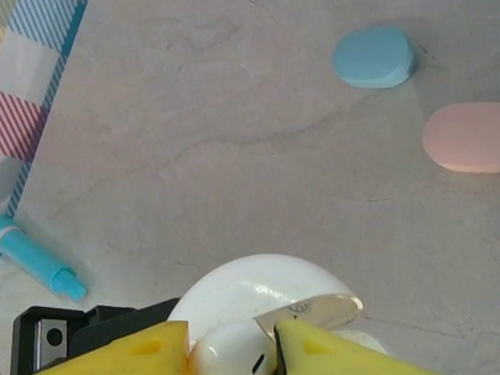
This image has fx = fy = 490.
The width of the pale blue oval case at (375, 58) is 6.0 cm.
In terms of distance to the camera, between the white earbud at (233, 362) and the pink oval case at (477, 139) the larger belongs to the pink oval case.
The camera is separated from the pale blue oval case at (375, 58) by 34.5 cm.
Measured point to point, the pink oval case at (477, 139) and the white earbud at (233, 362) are 25.7 cm apart.
